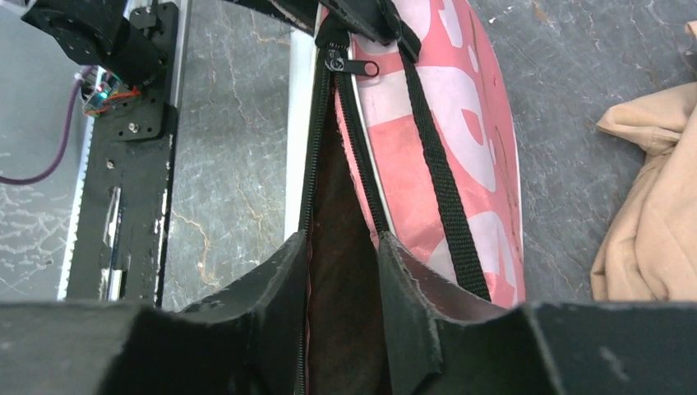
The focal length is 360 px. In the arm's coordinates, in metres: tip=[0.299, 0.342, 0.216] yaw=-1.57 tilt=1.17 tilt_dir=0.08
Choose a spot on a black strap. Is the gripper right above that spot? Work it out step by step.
Black strap: pixel (451, 210)
Going straight down, the gripper lands at: (353, 247)
Error right in the picture ≈ 0.047 m
Error up in the picture ≈ 0.014 m
Picture right, in the arm's axes = (cos(yaw), sin(yaw)) = (cos(-1.57), sin(-1.57)) = (0.001, -1.000)
Picture up, in the arm's axes = (-sin(yaw), cos(yaw)) = (1.000, 0.001)
Move = error right * picture right + error up * picture up = 0.047 * (0.001, -1.000) + 0.014 * (1.000, 0.001) = (0.014, -0.047) m
New position = tip + move = (0.299, 0.342) + (0.014, -0.047) = (0.313, 0.295) m
Length of the move = sqrt(0.014^2 + (-0.047)^2) = 0.049 m
Lined up (within 0.02 m)? 0.049 >= 0.02, so no
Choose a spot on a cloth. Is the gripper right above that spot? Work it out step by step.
Cloth: pixel (644, 265)
Going straight down, the gripper lands at: (353, 247)
Error right in the picture ≈ 0.208 m
Error up in the picture ≈ 0.001 m
Picture right, in the arm's axes = (cos(yaw), sin(yaw)) = (cos(-1.57), sin(-1.57)) = (0.001, -1.000)
Picture up, in the arm's axes = (-sin(yaw), cos(yaw)) = (1.000, 0.001)
Move = error right * picture right + error up * picture up = 0.208 * (0.001, -1.000) + 0.001 * (1.000, 0.001) = (0.001, -0.208) m
New position = tip + move = (0.299, 0.342) + (0.001, -0.208) = (0.300, 0.134) m
Length of the move = sqrt(0.001^2 + (-0.208)^2) = 0.208 m
Lined up (within 0.02 m)? 0.208 >= 0.02, so no
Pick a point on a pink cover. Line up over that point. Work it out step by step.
Pink cover: pixel (458, 65)
Going straight down, the gripper lands at: (353, 247)
Error right in the picture ≈ 0.059 m
Error up in the picture ≈ 0.103 m
Picture right, in the arm's axes = (cos(yaw), sin(yaw)) = (cos(-1.57), sin(-1.57)) = (0.001, -1.000)
Picture up, in the arm's axes = (-sin(yaw), cos(yaw)) = (1.000, 0.001)
Move = error right * picture right + error up * picture up = 0.059 * (0.001, -1.000) + 0.103 * (1.000, 0.001) = (0.103, -0.059) m
New position = tip + move = (0.299, 0.342) + (0.103, -0.059) = (0.402, 0.283) m
Length of the move = sqrt(0.103^2 + (-0.059)^2) = 0.119 m
Lined up to begin with (within 0.02 m)? 0.119 >= 0.02, so no
